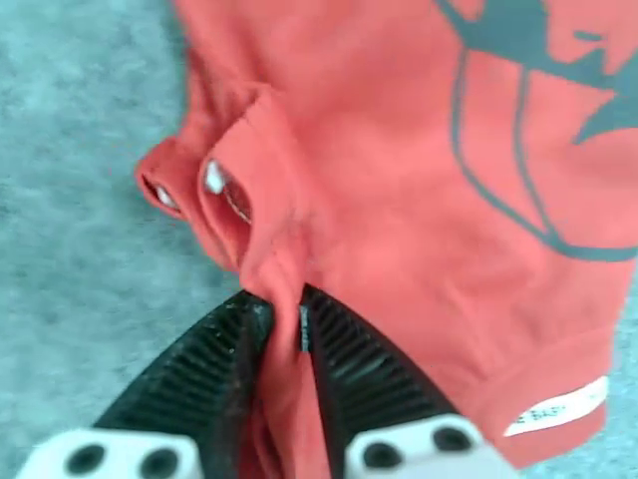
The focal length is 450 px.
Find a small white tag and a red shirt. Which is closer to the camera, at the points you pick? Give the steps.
Small white tag: at (561, 409), depth ≈ 16.3 cm
Red shirt: at (426, 159), depth ≈ 13.5 cm
Compare the depths: 13.5 < 16.3
Closer to the camera: red shirt
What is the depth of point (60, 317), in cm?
15.5
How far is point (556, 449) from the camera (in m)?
0.170
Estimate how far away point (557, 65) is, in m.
0.130
